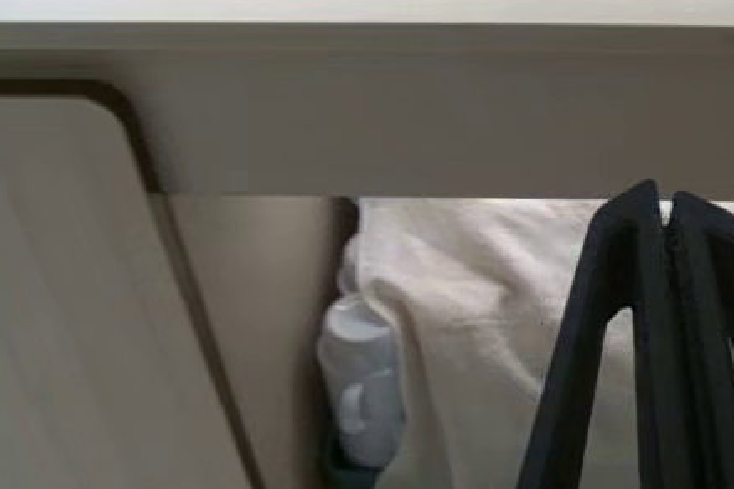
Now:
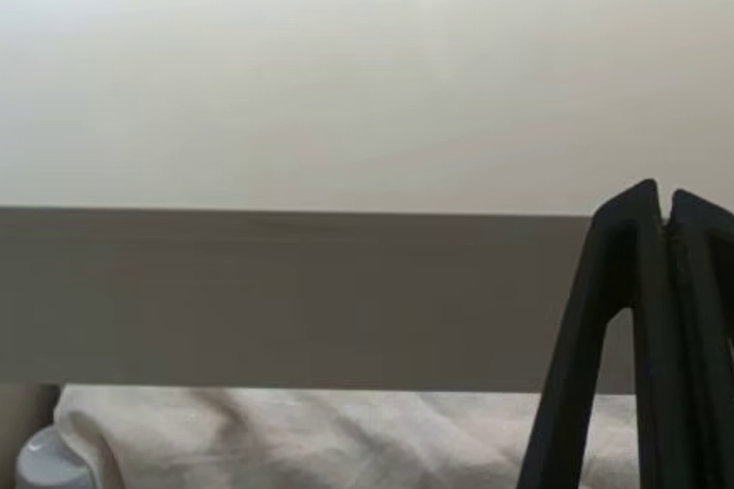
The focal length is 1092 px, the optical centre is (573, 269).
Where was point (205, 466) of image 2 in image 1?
[489, 328]
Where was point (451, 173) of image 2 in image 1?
out of view
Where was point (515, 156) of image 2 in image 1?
out of view
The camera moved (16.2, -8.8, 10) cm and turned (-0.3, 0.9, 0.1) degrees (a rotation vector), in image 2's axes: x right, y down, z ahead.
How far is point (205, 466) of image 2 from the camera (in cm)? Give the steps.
In image 1: (489, 328)
Lens distortion: small
With the camera's turn undone = (489, 328) rotated by (0.3, -0.9, -0.1) degrees = (472, 323)
Disparity in x = 472 - 205 = 267 px
Pixels from centre = 472 - 573 = -101 px
Depth = (focal length × move right - pixels from centre × move ahead) / disparity = (1092 × 16.2 - (-101) × 10) / 267 = (17690.4 - (-1010)) / 267 = 18700.4 / 267 = 70.0 cm
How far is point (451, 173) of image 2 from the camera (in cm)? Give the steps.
In image 1: out of view, so can't triangulate
Depth by eye ≈ 39.1 cm
